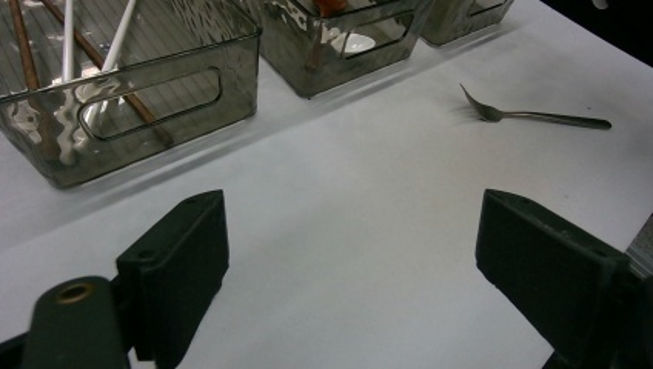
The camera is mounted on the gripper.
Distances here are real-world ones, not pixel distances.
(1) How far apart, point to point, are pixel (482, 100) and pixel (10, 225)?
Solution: approximately 39.9 centimeters
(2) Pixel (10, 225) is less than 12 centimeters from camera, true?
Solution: no
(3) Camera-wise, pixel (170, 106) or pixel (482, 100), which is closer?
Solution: pixel (170, 106)
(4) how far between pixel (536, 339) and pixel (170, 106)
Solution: approximately 31.1 centimeters
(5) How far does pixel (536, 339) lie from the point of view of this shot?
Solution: approximately 21.7 centimeters
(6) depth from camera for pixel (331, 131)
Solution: approximately 28.5 centimeters
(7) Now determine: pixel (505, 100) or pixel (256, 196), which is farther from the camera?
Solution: pixel (505, 100)
